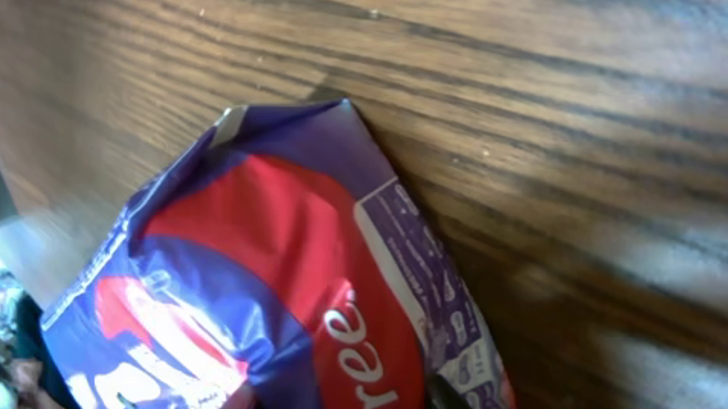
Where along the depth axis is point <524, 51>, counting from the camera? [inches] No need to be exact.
I'd say 3 inches.

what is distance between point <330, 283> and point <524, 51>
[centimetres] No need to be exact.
It comes to 5 centimetres.

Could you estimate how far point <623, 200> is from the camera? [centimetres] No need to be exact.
It's about 8 centimetres away.

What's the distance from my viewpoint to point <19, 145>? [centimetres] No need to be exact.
30 centimetres.

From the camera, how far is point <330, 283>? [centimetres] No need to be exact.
It's about 8 centimetres away.

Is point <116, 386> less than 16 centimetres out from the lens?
yes

